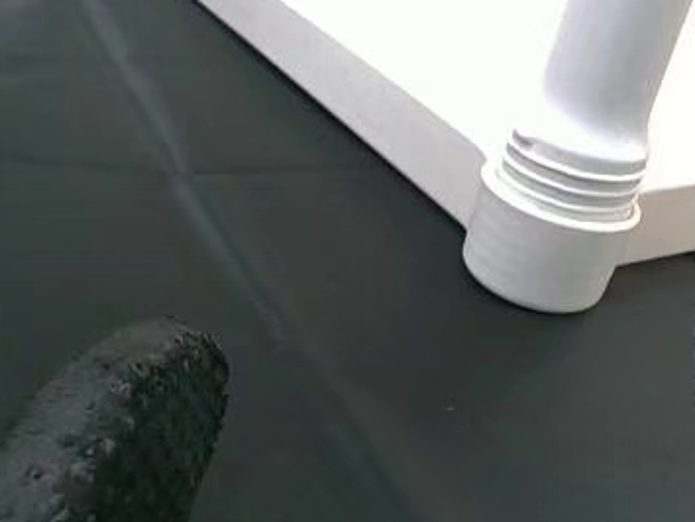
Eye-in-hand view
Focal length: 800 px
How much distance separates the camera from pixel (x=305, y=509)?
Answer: 0.155m
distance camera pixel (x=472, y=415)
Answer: 0.192m
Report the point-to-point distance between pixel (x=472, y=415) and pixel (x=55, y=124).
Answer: 0.186m
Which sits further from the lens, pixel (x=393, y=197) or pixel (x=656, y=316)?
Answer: pixel (x=393, y=197)
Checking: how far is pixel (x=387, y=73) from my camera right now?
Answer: 0.326m
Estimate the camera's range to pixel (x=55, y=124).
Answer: 0.291m
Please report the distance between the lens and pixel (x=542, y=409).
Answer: 0.199m
